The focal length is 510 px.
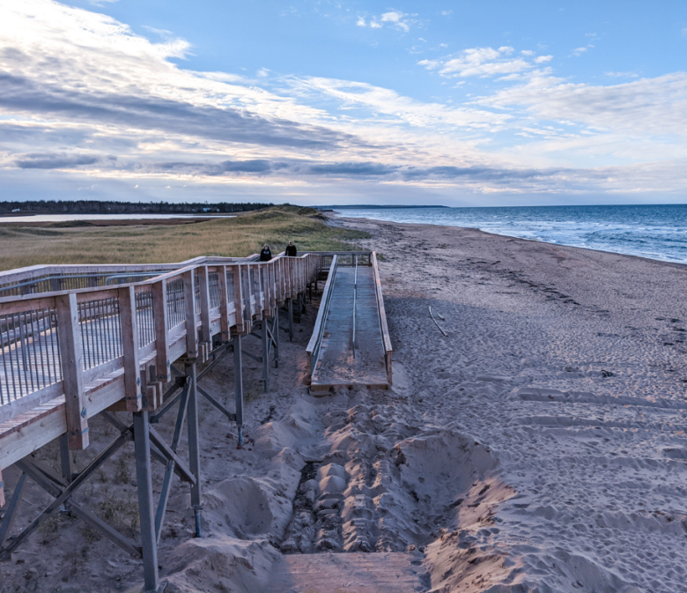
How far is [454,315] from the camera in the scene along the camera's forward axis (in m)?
21.2

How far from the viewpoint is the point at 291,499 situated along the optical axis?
27.8 ft

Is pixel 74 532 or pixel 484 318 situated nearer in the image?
pixel 74 532

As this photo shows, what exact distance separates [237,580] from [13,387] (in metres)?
3.77

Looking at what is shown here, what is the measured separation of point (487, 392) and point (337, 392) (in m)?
3.69

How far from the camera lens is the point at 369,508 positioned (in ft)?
26.1

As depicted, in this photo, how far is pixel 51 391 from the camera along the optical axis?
167 inches

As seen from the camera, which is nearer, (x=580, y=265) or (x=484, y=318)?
(x=484, y=318)

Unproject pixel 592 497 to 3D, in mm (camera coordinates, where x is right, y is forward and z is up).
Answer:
(3815, 7855, -3079)

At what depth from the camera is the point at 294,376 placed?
1472 centimetres

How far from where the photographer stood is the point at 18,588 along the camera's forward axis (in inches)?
218

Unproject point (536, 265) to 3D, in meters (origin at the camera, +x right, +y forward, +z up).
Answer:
(15.14, 40.12, 2.41)

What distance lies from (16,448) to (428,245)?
179 ft

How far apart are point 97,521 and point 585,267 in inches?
1564

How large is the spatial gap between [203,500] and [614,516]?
6.10 meters

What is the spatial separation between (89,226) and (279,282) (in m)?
49.1

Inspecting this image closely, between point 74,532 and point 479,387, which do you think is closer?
point 74,532

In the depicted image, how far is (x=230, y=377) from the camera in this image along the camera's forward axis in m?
14.2

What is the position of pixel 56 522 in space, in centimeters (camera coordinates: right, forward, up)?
(-374, 669, -294)

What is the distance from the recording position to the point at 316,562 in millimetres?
6770

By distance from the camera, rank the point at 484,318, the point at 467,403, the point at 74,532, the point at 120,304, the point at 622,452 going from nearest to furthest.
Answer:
the point at 120,304
the point at 74,532
the point at 622,452
the point at 467,403
the point at 484,318

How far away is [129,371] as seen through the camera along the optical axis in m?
5.32

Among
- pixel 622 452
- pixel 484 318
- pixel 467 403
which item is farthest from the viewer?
pixel 484 318
